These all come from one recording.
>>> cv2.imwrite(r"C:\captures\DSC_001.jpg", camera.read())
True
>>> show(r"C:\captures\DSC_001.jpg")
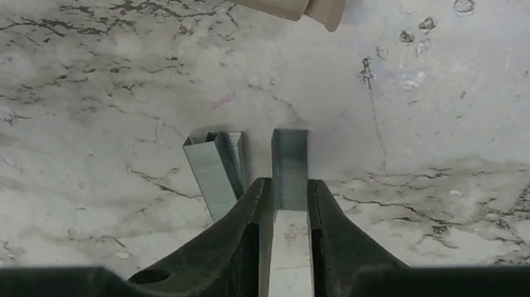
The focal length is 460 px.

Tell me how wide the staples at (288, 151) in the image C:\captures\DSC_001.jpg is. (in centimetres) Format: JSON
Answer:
{"estimate_cm": 1.3}
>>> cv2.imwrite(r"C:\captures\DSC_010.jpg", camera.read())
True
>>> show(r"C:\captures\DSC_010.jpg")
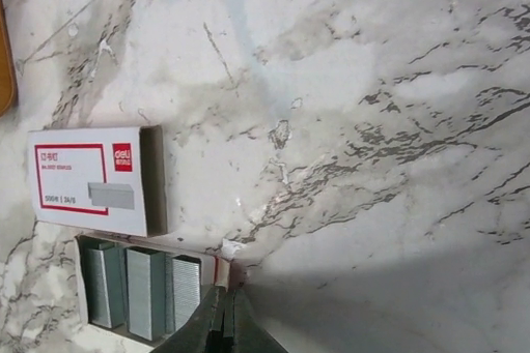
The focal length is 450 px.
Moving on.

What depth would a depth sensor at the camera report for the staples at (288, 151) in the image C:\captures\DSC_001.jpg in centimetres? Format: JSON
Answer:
{"estimate_cm": 16.5}
